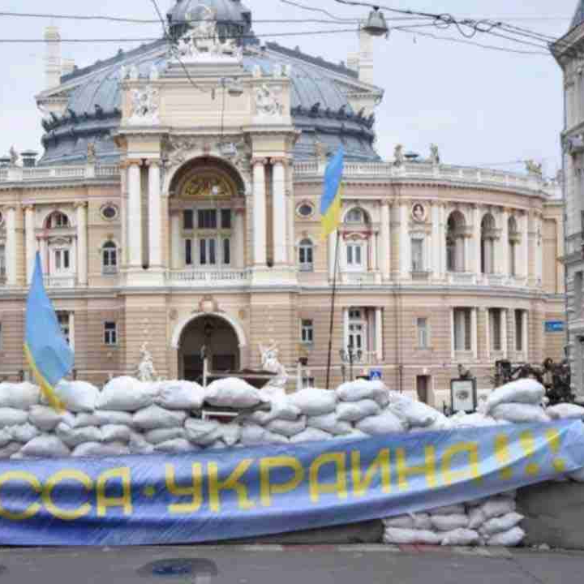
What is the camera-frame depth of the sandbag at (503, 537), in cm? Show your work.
Edge pixels: (485, 544), (524, 530)
Real span across the line of sight ≈ 37.6 cm
Apparent span = √((524 - 485)² + (544 - 530)²) = 41 px
Focal length ≈ 1520 px
Depth = focal length × real span / apparent span = 1520 × 37.6 / 41 = 1394.0 cm
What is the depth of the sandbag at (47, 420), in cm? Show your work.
Edge pixels: (28, 418), (62, 418)
Real span across the line of sight ≈ 31.5 cm
Apparent span = 62 - 28 = 34 px
Depth = focal length × real span / apparent span = 1520 × 31.5 / 34 = 1408.2 cm
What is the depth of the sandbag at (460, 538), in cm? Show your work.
Edge pixels: (441, 537), (479, 537)
Real span across the line of sight ≈ 34.6 cm
Apparent span = 479 - 441 = 38 px
Depth = focal length × real span / apparent span = 1520 × 34.6 / 38 = 1384.0 cm
